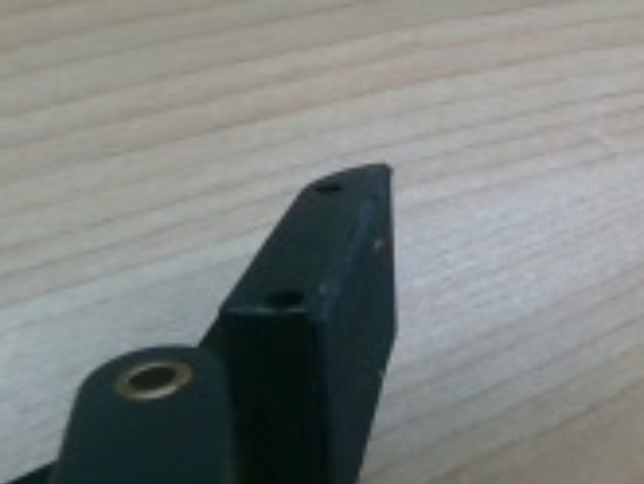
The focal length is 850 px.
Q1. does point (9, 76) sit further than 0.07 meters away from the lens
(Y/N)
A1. Y

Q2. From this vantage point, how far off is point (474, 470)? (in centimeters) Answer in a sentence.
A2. Along the camera's viewing axis, point (474, 470) is 11.8 centimeters out.

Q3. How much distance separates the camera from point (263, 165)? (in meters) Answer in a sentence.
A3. The estimated depth of point (263, 165) from the camera is 0.142 meters.

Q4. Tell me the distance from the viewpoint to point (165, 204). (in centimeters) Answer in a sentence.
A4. In camera coordinates, point (165, 204) has a depth of 13.6 centimeters.

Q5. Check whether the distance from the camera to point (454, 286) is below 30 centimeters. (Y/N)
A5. Y

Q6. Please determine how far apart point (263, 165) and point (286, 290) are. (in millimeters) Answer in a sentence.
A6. Going straight from point (263, 165) to point (286, 290) covers 69 millimeters.

